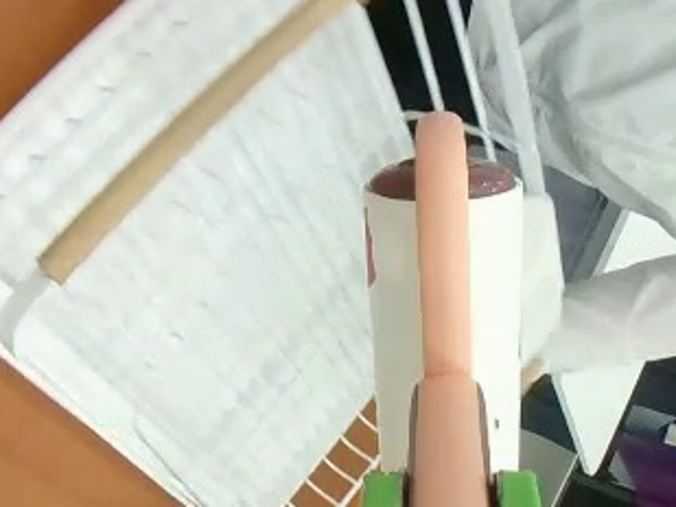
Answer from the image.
Depth comparison of the surface at 132,427 and the surface at 578,433: the farther is the surface at 578,433.
Of the surface at 440,324 and the surface at 517,492, the one in front from the camera's view is the surface at 517,492.
Straight-line distance, the surface at 440,324 to the surface at 132,427: 398 mm.
In camera coordinates, the surface at 436,484 has a depth of 139 mm.
The camera is separated from the surface at 219,213 by 537 mm.
The surface at 436,484 lies at a distance from the surface at 191,245 of about 406 mm.
Measured from the camera, the surface at 191,245 is 525 mm away.
